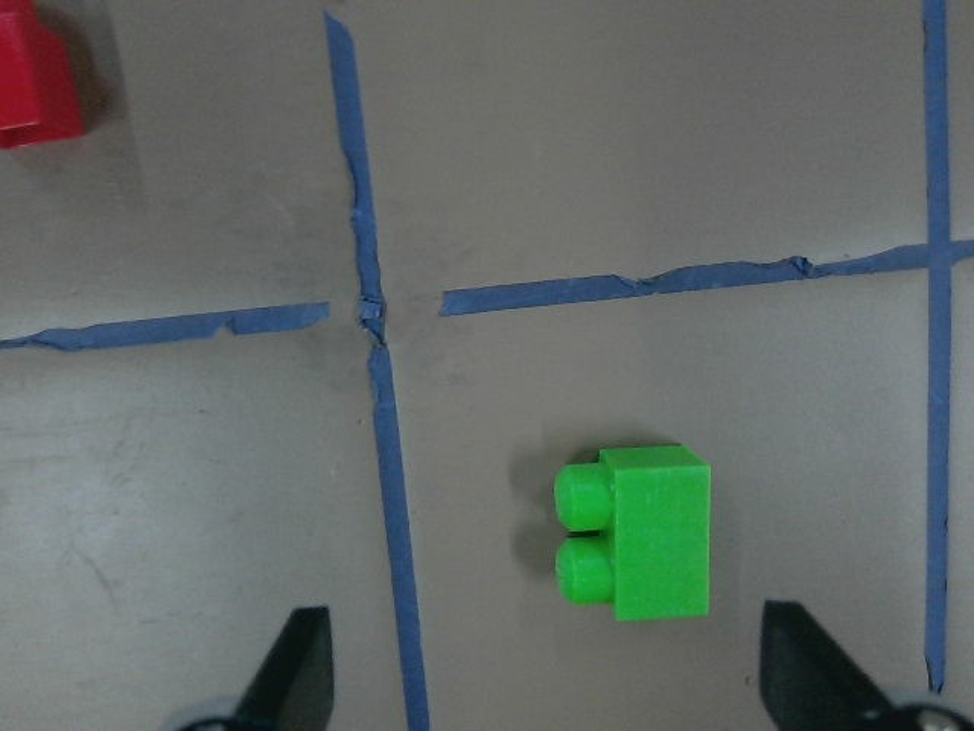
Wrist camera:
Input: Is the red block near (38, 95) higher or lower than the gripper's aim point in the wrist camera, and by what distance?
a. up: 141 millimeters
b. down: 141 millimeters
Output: a. up: 141 millimeters
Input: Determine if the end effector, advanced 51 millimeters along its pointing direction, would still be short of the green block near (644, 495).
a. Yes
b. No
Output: a. Yes
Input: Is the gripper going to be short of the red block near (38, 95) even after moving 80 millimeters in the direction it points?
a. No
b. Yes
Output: b. Yes
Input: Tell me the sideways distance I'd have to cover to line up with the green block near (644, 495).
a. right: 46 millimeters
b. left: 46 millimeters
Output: a. right: 46 millimeters
